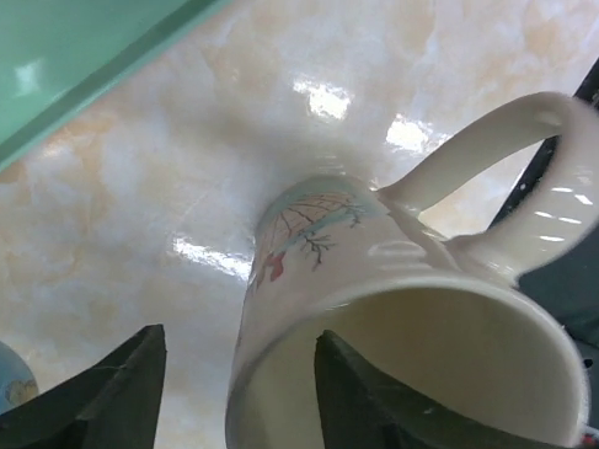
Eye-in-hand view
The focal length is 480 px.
Left or right: where is the mug at (x=480, y=345) relative to the jaws? Format: JSON
Answer:
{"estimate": "right"}
What's the approach distance from the fingertips to the tray at (x=19, y=55) (centimeters)? No need to be exact. Format: JSON
Answer:
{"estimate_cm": 13}
Determine whether the tray at (x=19, y=55) is positioned to the right of the gripper in the frame. Format: JSON
Answer:
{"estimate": false}
In this picture, how far from the camera is the mug at (x=480, y=345) (centimeters)? No need to be exact. Format: JSON
Answer:
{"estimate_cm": 14}
